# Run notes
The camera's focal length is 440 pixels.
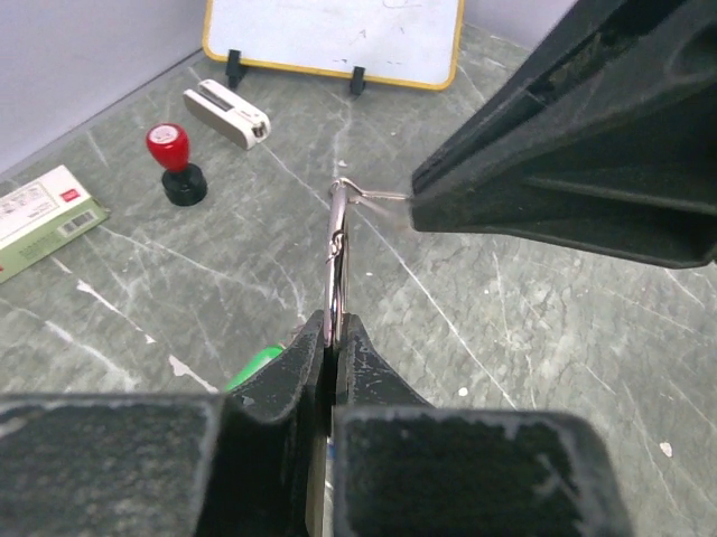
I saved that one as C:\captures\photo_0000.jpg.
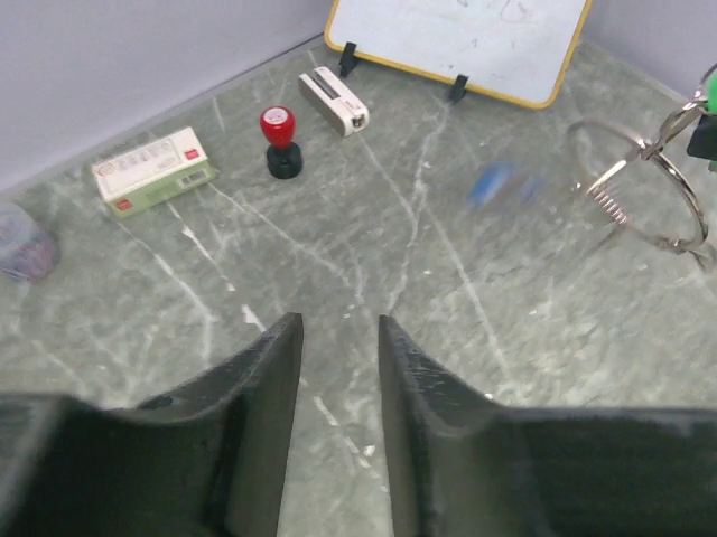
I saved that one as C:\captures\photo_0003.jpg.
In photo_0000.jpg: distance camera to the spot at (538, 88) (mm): 111
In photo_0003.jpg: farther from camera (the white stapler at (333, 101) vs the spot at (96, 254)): white stapler at (333, 101)
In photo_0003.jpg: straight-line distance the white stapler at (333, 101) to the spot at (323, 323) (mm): 271
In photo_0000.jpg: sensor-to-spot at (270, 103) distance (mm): 519
